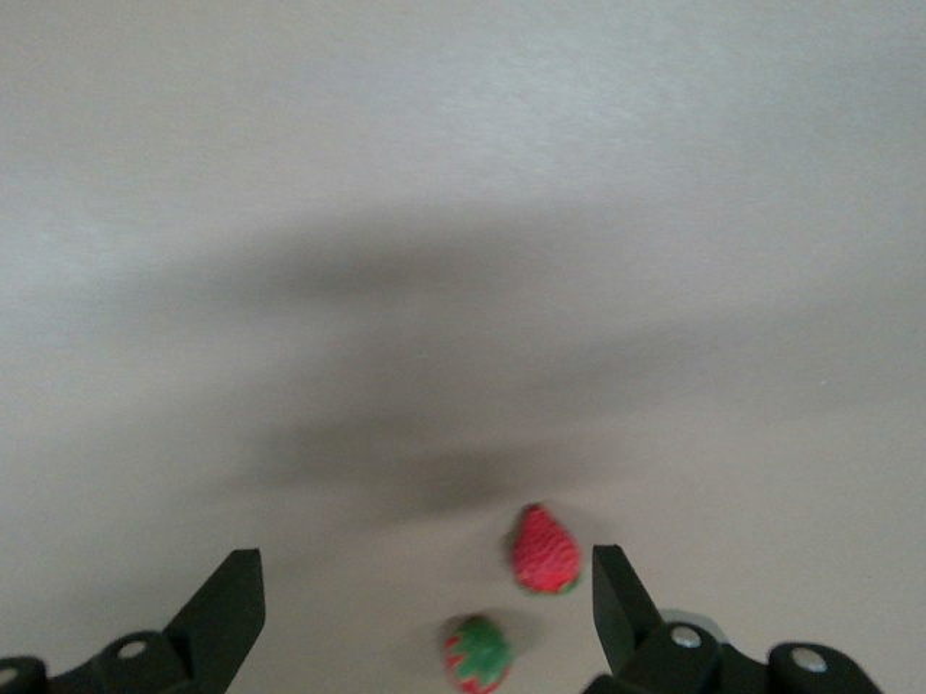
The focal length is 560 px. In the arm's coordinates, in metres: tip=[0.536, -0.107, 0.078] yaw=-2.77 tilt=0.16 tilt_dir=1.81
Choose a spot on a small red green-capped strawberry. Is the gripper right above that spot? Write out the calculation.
Small red green-capped strawberry: pixel (544, 550)
Spot straight below the gripper: (444, 432)
Gap right in the image: about 0.044 m
Gap up in the image: about -0.049 m
Image right, in the arm's axes = (cos(yaw), sin(yaw)) = (cos(-2.77), sin(-2.77)) = (-0.932, -0.363)
Image up, in the arm's axes = (-sin(yaw), cos(yaw)) = (0.363, -0.932)
Move = gap right * image right + gap up * image up = 0.044 * (-0.932, -0.363) + (-0.049) * (0.363, -0.932) = (-0.059, 0.030) m
Goal = tip + move = (0.536, -0.107) + (-0.059, 0.030) = (0.477, -0.077) m
Length of the move = sqrt((-0.059)^2 + 0.030^2) = 0.066 m
Lined up (within 0.02 m)? 0.066 >= 0.02, so no
